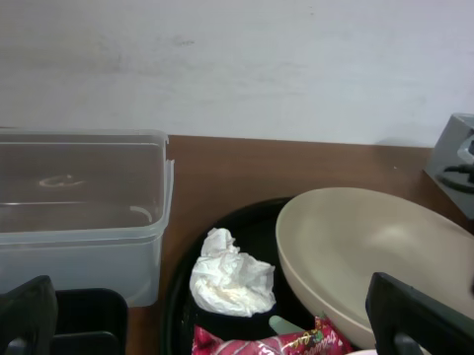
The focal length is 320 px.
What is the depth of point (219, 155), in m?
0.563
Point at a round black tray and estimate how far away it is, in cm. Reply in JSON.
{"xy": [249, 223], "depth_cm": 39.2}
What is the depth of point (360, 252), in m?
0.364
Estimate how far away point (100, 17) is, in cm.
52.4
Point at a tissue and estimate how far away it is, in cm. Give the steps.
Location: (231, 277)
Opposite edges: (196, 262), (271, 292)
Size in pixels = √((271 - 196)² + (292 - 262)²) = 81 px
Real size ≈ 7.6 cm
Distance from the camera = focal length · real size / size in pixels = 320 · 7.6 / 81 = 30.0 cm
